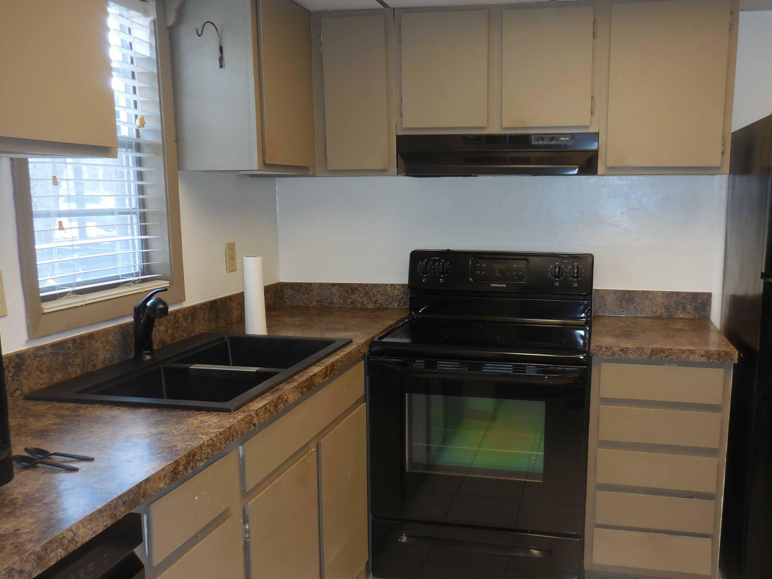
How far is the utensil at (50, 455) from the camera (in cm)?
129.8
